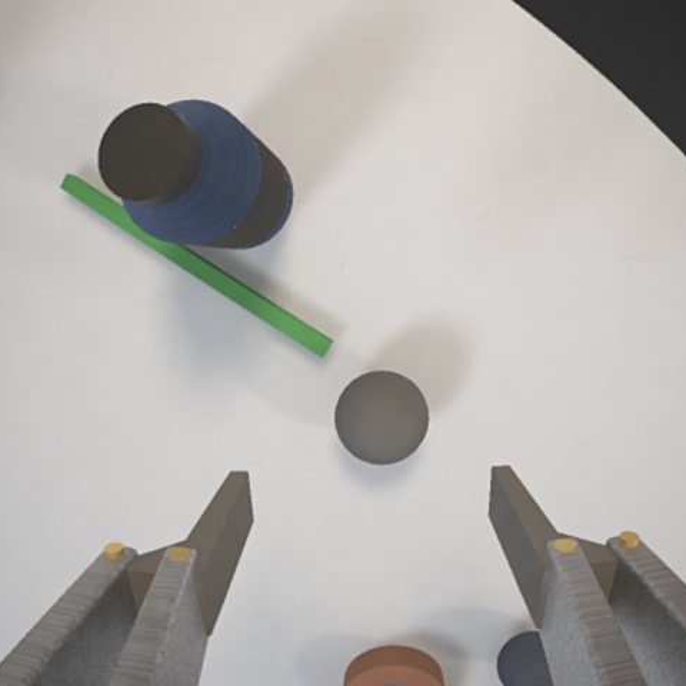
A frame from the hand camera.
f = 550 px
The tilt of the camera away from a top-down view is 9 degrees.
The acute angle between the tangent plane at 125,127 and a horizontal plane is 0 degrees.
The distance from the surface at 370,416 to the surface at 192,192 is 116 millimetres.
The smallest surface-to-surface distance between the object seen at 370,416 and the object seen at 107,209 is 18 millimetres.
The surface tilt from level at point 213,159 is 60 degrees.
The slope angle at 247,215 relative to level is 90 degrees.
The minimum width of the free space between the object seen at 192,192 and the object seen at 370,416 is 76 millimetres.
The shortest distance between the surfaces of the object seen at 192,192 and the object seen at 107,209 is 9 millimetres.
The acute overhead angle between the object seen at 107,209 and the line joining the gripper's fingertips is 33 degrees.
